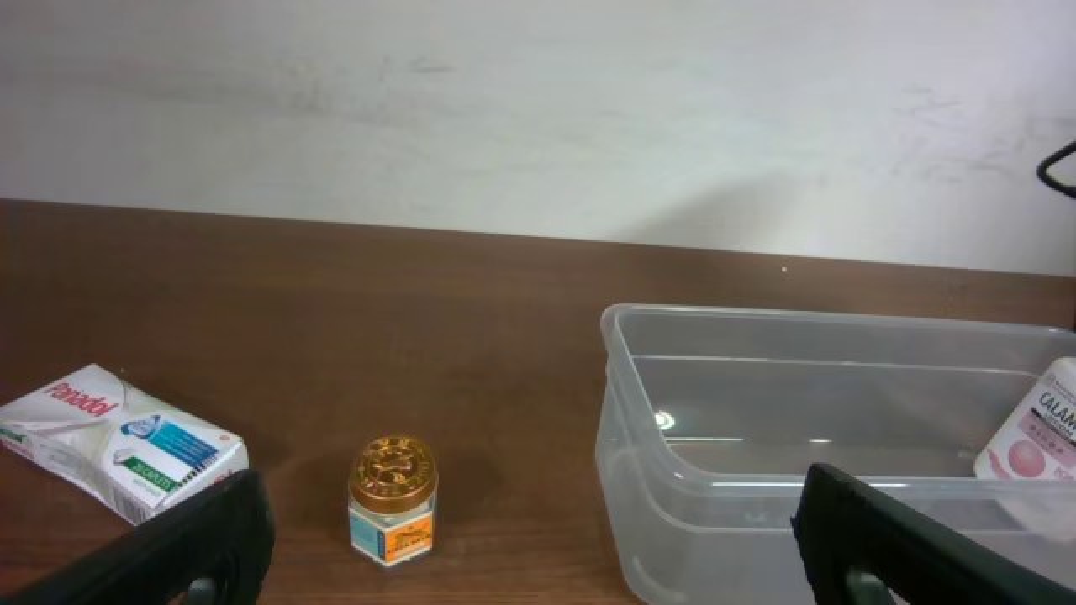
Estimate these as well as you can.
Prompt: What translation vector, in m, points from the camera to the gold lid? Axes: x forward, y left, z up.
Response: [0.245, 0.066, -0.076]

